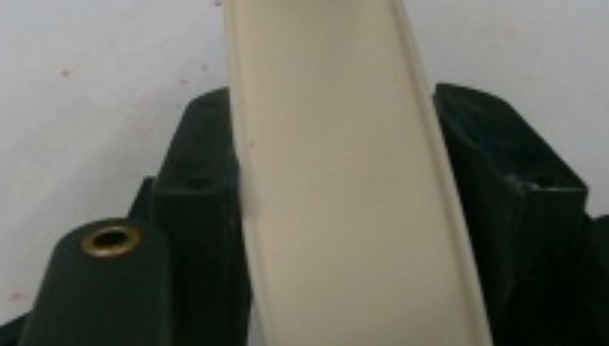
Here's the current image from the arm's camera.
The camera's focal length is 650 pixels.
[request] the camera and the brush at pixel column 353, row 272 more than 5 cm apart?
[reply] Yes.
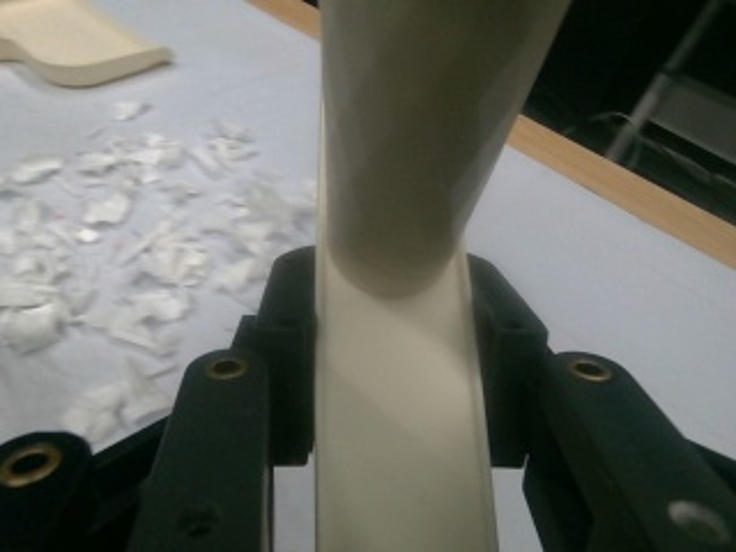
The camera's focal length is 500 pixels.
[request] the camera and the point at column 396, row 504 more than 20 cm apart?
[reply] No.
